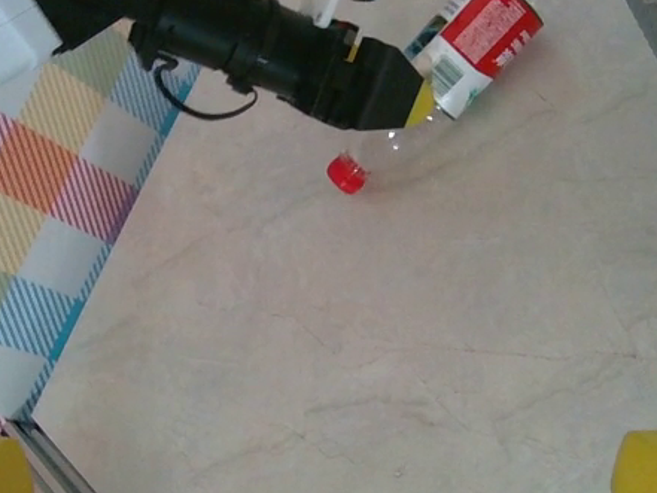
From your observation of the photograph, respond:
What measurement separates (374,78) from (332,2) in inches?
2.21

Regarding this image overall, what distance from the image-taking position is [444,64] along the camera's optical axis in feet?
1.42

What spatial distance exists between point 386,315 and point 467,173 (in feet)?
0.40

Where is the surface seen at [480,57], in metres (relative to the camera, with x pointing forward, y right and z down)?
(0.427, 0.110, -0.138)

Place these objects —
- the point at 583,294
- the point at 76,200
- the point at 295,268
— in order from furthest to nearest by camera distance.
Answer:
the point at 76,200, the point at 295,268, the point at 583,294

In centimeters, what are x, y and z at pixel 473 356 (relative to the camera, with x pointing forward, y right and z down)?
(38.3, 9.4, 7.2)

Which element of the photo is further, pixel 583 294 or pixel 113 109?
pixel 113 109

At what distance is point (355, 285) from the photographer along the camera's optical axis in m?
0.47

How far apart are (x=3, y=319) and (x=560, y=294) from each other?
0.67 meters

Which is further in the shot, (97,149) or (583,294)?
(97,149)

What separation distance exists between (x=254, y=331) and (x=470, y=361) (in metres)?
0.21

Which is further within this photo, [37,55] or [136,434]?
[136,434]

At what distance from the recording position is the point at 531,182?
0.41 m

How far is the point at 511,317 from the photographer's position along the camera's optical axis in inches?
14.86

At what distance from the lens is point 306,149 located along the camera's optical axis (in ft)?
1.91

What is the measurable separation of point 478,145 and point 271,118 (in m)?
0.27

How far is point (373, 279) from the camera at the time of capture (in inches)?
18.19

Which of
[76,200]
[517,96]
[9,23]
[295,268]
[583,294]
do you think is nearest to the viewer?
[9,23]

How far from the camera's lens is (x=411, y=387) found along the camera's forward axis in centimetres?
40.1

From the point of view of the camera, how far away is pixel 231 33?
358mm

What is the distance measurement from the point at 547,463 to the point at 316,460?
0.17 meters

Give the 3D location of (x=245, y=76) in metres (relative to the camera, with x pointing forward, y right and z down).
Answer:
(0.381, -0.055, -0.111)

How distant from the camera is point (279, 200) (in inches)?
22.63
